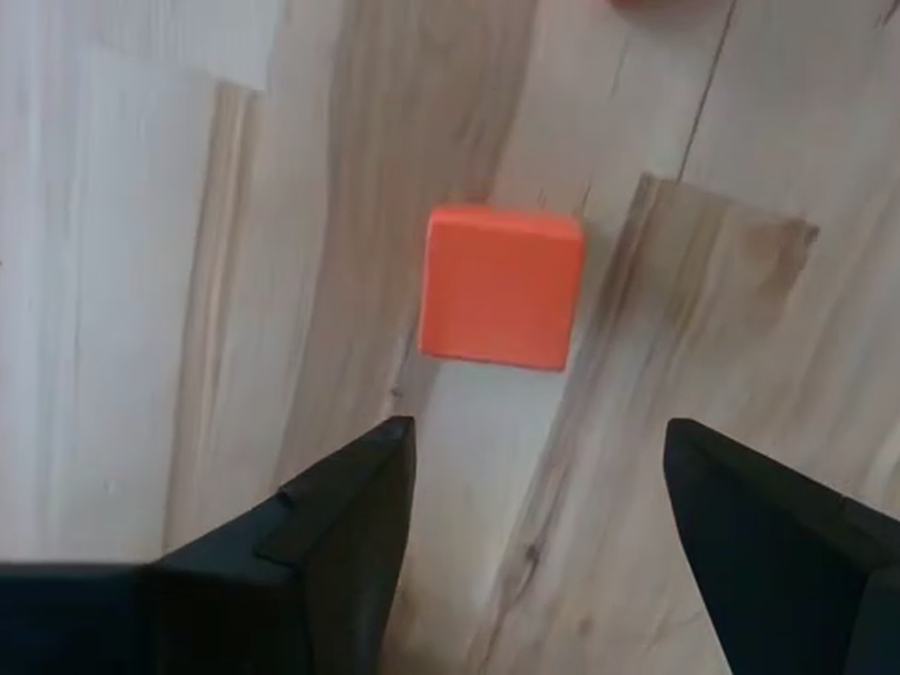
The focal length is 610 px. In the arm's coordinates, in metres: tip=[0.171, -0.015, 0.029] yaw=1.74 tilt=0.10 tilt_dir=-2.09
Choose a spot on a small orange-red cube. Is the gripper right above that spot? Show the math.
Small orange-red cube: pixel (499, 284)
Going straight down, the gripper lands at: (550, 368)
Gap right in the image ≈ -0.010 m
Gap up in the image ≈ 0.026 m
Image right, in the arm's axes = (cos(yaw), sin(yaw)) = (cos(1.74), sin(1.74)) = (-0.168, 0.986)
Image up, in the arm's axes = (-sin(yaw), cos(yaw)) = (-0.986, -0.168)
Move = gap right * image right + gap up * image up = -0.010 * (-0.168, 0.986) + 0.026 * (-0.986, -0.168) = (-0.024, -0.014) m
New position = tip + move = (0.171, -0.015) + (-0.024, -0.014) = (0.147, -0.029) m
Distance to move = sqrt((-0.024)^2 + (-0.014)^2) = 0.028 m
Lined up (within 0.02 m)? 0.028 >= 0.02, so no
